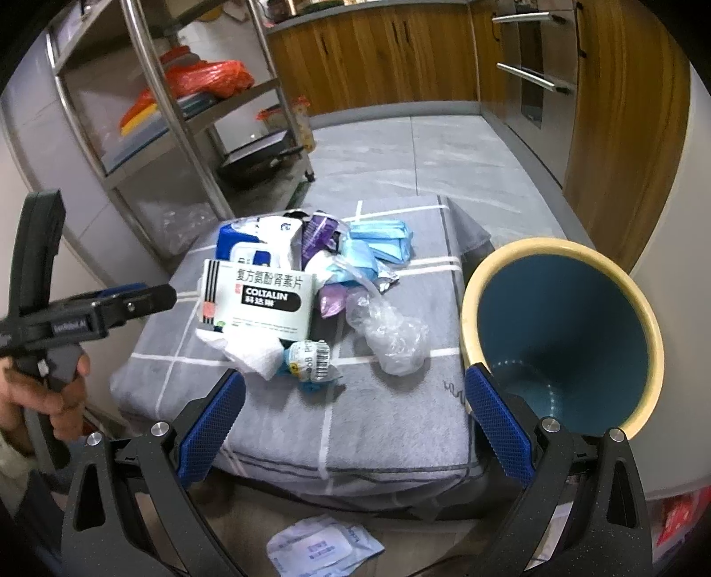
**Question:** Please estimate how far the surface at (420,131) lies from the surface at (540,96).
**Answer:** around 75.6 cm

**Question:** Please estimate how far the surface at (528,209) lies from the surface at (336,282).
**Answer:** around 73.6 cm

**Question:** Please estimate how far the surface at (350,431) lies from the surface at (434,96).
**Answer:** around 171.1 cm

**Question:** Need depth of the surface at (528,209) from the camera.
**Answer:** around 69.9 cm

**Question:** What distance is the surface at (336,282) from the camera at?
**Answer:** around 28.3 cm

